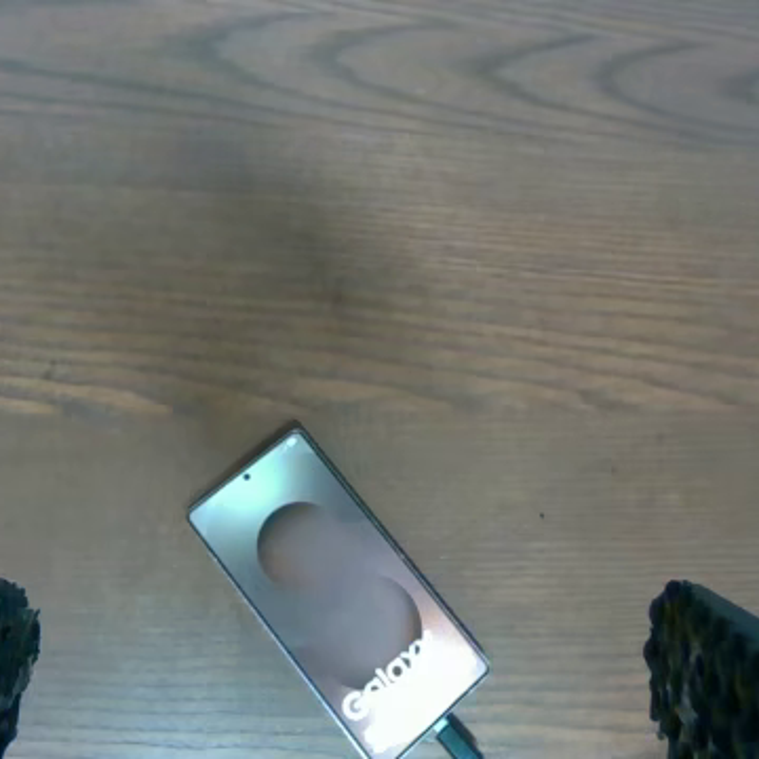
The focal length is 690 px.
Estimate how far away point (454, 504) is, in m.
0.383
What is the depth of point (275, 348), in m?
0.397
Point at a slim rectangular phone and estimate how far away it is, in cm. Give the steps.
Location: (380, 650)
Endpoints: (235, 471), (438, 722)
Size in the image = √((438 − 235)² + (722 − 471)²) = 323 px
Actual size ≈ 16.3 cm
Distance = focal length × actual size / size in the image = 690 × 16.3 / 323 = 34.8 cm
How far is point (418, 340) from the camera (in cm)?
41.1
